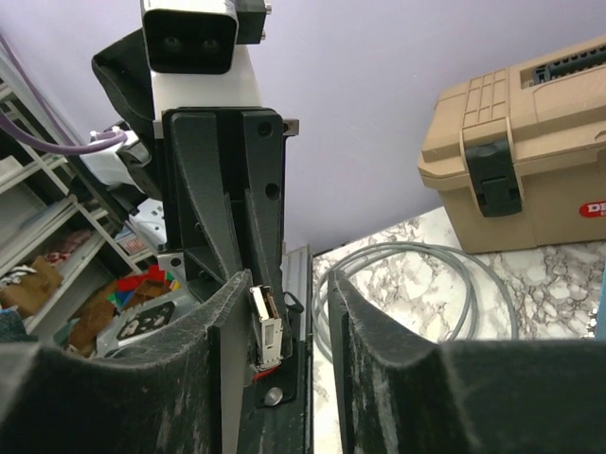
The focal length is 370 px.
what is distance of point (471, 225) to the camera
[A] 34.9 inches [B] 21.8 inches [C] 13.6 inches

B

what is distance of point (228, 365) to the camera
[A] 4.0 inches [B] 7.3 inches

A

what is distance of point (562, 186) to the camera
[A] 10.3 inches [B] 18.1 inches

B

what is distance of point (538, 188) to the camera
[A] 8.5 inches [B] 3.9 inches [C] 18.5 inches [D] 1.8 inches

C

